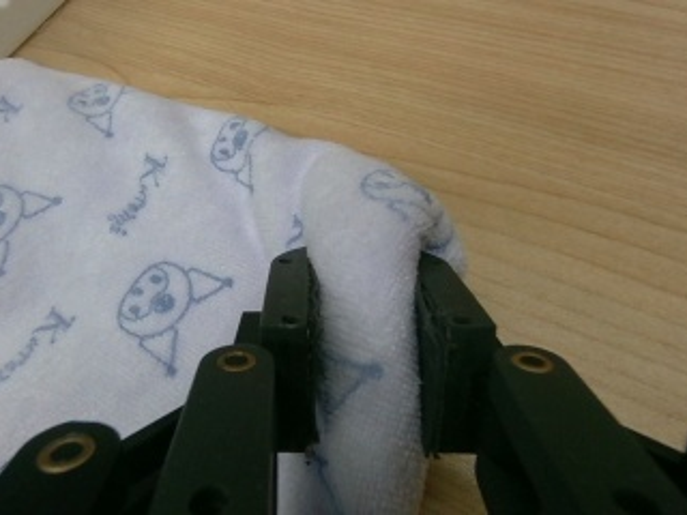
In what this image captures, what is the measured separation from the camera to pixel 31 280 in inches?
4.02

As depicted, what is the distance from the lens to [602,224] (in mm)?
130

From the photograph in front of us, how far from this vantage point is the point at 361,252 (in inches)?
3.39

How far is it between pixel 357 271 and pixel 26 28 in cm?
22.6

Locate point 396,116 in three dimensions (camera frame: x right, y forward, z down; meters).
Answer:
(0.017, 0.157, -0.047)

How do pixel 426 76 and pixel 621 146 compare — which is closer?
pixel 621 146

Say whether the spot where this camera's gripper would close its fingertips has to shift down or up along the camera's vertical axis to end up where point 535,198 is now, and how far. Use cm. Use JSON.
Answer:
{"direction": "up", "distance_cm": 2.3}

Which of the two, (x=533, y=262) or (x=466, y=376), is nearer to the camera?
(x=466, y=376)

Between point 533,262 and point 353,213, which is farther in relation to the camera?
point 533,262

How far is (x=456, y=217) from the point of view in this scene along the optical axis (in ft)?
0.447

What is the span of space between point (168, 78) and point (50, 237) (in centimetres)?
10.0

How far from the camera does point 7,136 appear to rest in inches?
5.15

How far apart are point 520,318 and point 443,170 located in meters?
0.050

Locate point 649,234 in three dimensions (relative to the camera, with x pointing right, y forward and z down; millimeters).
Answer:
(80, 126, -6)

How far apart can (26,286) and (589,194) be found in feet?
0.479

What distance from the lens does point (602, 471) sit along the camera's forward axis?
0.051m

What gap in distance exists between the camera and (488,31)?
169 mm

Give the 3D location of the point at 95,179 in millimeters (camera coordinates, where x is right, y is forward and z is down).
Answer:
(-66, 119, -21)

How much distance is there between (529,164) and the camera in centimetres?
14.1

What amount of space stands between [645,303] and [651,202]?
3.0 centimetres

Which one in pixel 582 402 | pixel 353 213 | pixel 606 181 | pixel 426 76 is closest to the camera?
pixel 582 402

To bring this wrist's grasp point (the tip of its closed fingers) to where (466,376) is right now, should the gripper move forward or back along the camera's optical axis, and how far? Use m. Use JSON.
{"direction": "back", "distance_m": 0.039}

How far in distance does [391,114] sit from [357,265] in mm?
88

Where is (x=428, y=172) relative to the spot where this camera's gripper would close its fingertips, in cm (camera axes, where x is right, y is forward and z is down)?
(2.4, 3.2, -3.2)

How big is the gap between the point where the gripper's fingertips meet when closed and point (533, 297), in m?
0.048

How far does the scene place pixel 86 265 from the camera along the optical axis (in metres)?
0.103

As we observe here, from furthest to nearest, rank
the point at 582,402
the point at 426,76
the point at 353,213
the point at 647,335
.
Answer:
the point at 426,76 > the point at 647,335 > the point at 353,213 > the point at 582,402
